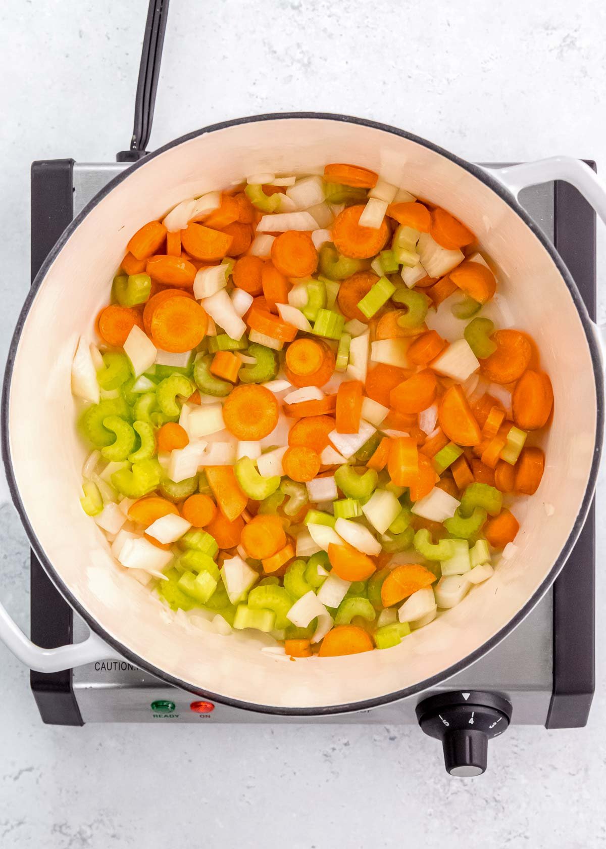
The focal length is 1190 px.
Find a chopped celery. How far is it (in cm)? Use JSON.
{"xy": [138, 479], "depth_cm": 56.0}
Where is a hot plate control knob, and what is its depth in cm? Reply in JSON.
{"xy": [464, 726], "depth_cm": 53.8}
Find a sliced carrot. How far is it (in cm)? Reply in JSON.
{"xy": [532, 400], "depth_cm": 54.1}
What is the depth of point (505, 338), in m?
0.551
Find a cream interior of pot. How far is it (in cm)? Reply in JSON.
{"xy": [64, 449], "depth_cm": 54.6}
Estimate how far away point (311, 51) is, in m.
0.610
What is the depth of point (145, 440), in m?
0.560
